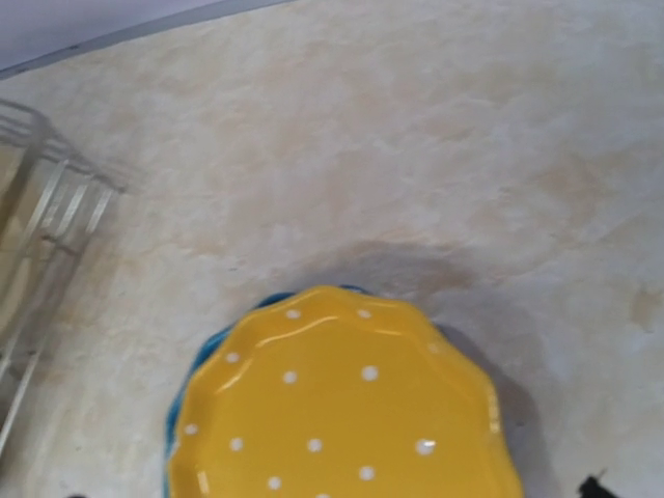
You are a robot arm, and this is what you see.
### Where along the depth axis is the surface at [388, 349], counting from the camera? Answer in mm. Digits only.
257

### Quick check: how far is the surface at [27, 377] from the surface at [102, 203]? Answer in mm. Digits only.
161

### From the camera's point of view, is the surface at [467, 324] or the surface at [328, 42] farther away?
surface at [328, 42]

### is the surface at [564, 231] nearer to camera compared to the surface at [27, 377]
yes

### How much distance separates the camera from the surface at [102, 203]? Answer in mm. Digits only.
425

